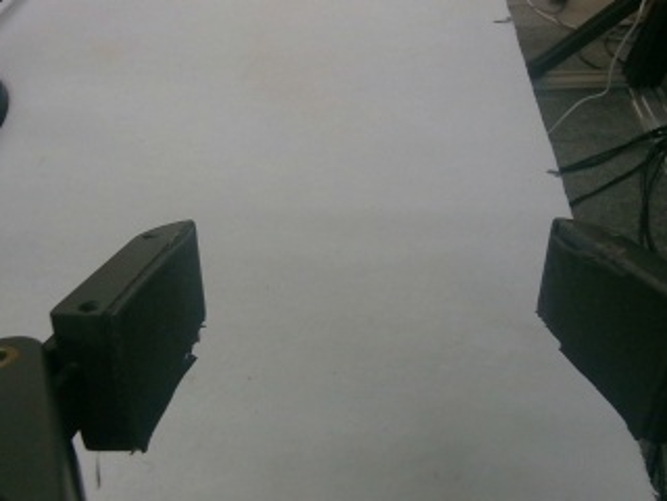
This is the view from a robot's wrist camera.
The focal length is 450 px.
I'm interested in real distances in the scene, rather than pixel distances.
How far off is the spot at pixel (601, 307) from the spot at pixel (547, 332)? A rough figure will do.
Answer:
Approximately 3in
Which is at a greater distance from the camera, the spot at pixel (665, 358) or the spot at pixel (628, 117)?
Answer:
The spot at pixel (628, 117)
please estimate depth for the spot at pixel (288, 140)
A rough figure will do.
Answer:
Approximately 9in
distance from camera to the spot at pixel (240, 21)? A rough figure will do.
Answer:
Approximately 11in
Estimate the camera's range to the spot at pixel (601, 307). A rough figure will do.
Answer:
Approximately 3in
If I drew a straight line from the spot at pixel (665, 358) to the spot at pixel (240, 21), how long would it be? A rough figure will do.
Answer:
Approximately 12in
